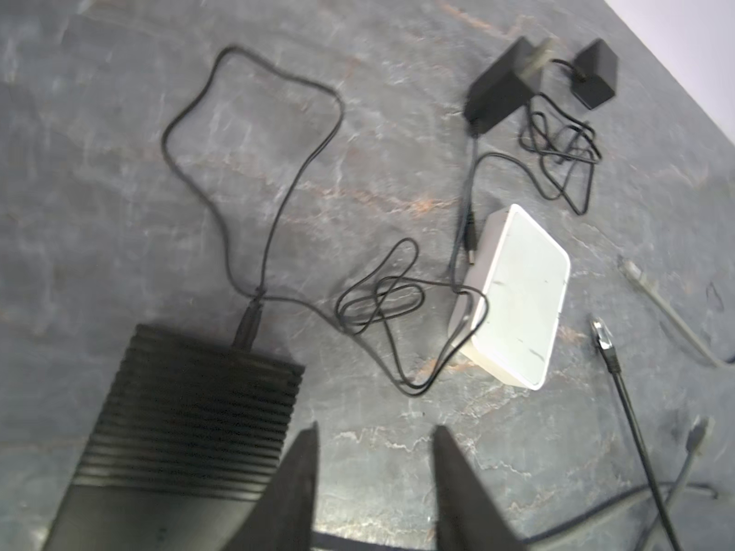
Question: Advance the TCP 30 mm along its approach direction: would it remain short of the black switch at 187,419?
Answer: no

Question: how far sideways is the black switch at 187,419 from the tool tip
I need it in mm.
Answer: 66 mm left

